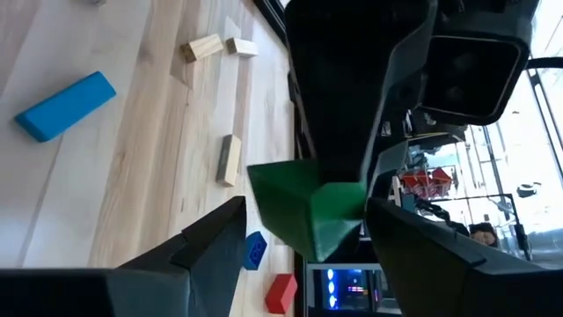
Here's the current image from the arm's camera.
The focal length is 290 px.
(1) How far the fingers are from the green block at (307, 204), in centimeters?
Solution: 2.3 cm
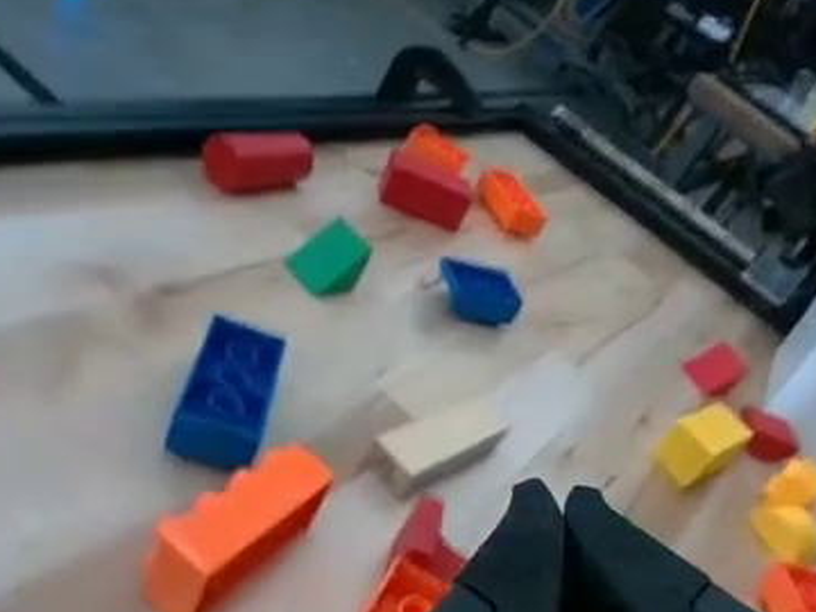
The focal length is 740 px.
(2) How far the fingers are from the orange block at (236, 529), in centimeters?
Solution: 14.7 cm
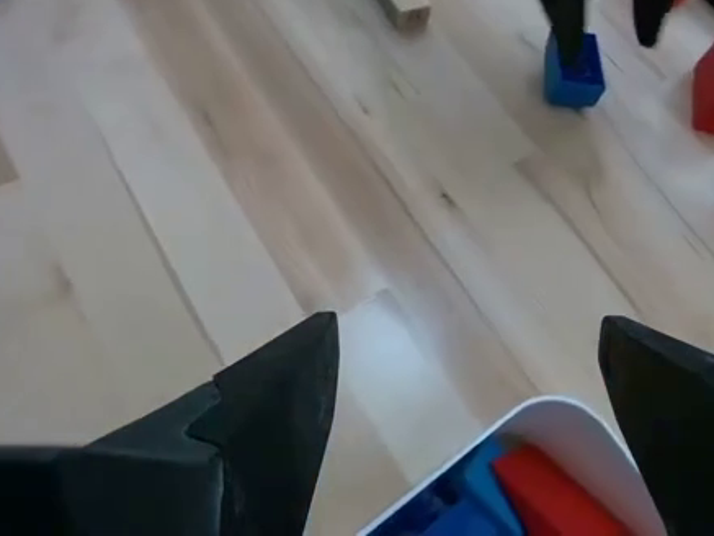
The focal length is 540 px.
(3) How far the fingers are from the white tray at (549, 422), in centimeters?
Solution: 10.8 cm
